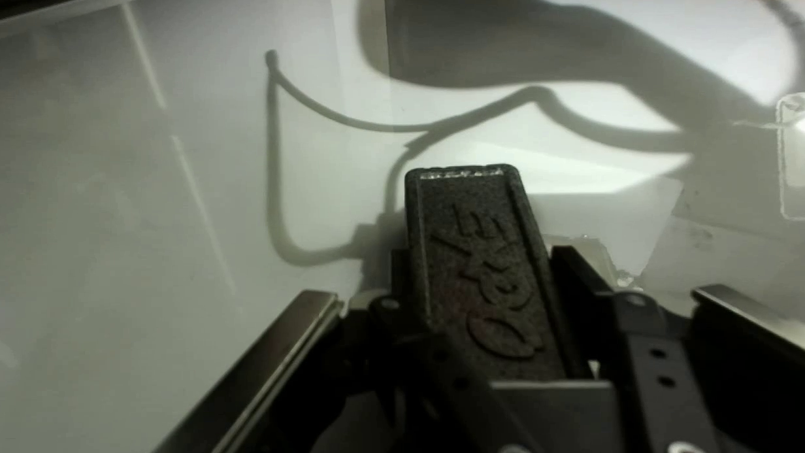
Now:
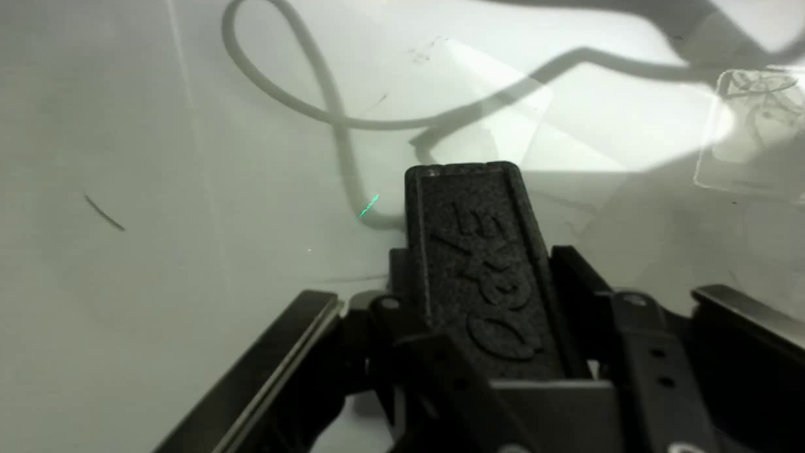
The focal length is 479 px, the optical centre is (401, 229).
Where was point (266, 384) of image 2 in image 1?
on the gripper
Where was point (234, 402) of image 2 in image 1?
on the gripper
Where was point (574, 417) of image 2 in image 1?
on the gripper
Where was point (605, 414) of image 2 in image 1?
on the gripper
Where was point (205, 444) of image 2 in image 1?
on the gripper
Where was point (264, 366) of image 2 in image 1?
on the gripper
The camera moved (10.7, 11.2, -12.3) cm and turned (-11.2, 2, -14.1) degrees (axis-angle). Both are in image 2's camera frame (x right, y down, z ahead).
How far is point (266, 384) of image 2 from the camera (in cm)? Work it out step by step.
In image 1: it moves with the camera, so can't triangulate
Estimated depth: about 9.1 cm
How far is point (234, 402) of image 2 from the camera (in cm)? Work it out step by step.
In image 1: it moves with the camera, so can't triangulate
Estimated depth: about 8.6 cm
